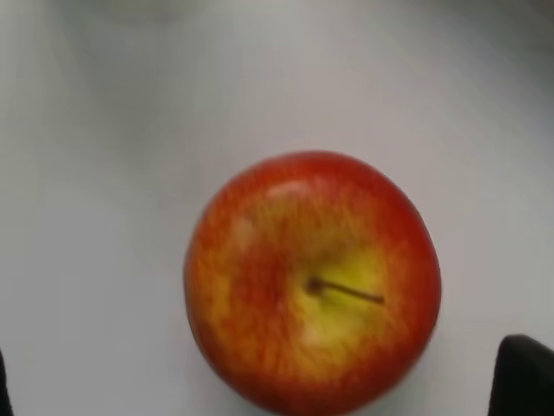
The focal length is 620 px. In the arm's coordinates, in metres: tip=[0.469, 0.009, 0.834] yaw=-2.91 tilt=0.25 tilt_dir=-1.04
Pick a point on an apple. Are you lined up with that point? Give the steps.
Apple: pixel (313, 282)
Spot straight below the gripper: (262, 281)
Gap right in the picture ~ 0.014 m
Gap up in the picture ~ -0.002 m
Picture right, in the arm's axes = (cos(yaw), sin(yaw)) = (cos(-2.91), sin(-2.91)) = (-0.973, -0.230)
Picture up, in the arm's axes = (-sin(yaw), cos(yaw)) = (0.230, -0.973)
Move = gap right * picture right + gap up * picture up = 0.014 * (-0.973, -0.230) + (-0.002) * (0.230, -0.973) = (-0.014, -0.001) m
Goal = tip + move = (0.469, 0.009) + (-0.014, -0.001) = (0.455, 0.008) m
Length of the move = sqrt((-0.014)**2 + (-0.001)**2) = 0.014 m
Lined up (within 0.02 m)? 0.014 < 0.02, so yes
